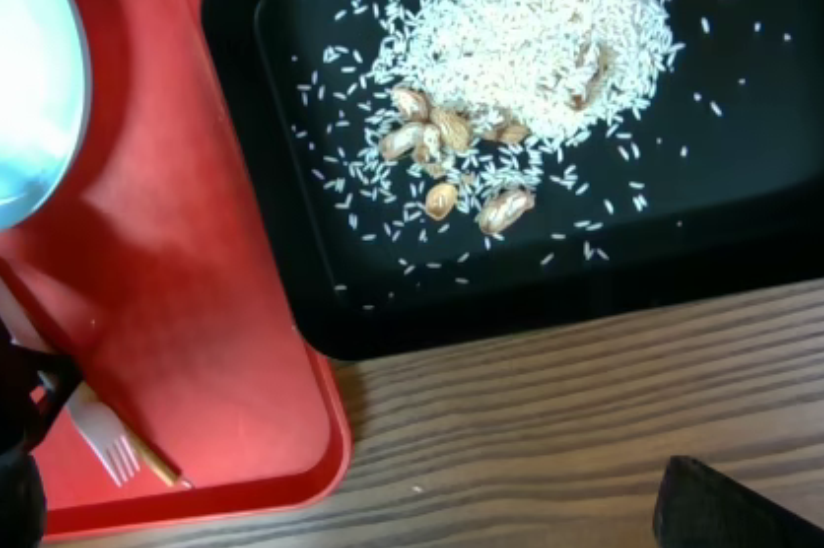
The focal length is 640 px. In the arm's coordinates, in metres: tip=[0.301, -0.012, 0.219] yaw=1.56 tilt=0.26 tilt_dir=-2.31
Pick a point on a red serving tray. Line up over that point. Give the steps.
Red serving tray: pixel (138, 271)
Spot straight below the gripper: (442, 206)
Offset right in the image ≈ -0.167 m
Offset up in the image ≈ -0.046 m
Image right, in the arm's axes = (cos(yaw), sin(yaw)) = (cos(1.56), sin(1.56)) = (0.011, 1.000)
Image up, in the arm's axes = (-sin(yaw), cos(yaw)) = (-1.000, 0.011)
Move = offset right * image right + offset up * image up = -0.167 * (0.011, 1.000) + (-0.046) * (-1.000, 0.011) = (0.044, -0.168) m
Goal = tip + move = (0.301, -0.012) + (0.044, -0.168) = (0.345, -0.180) m
Distance to move = sqrt(0.044^2 + (-0.168)^2) = 0.174 m
Lined up before the move (within 0.02 m)? 0.174 >= 0.02, so no
